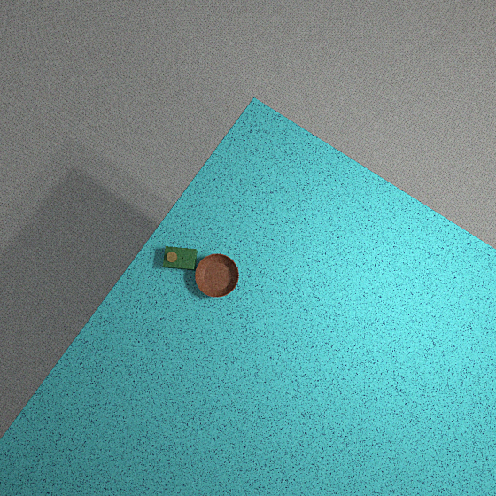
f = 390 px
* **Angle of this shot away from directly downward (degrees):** 10
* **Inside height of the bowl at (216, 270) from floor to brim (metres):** 0.02
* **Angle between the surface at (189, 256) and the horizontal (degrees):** 0
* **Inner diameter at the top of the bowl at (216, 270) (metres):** 0.10
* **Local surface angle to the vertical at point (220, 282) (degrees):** 90
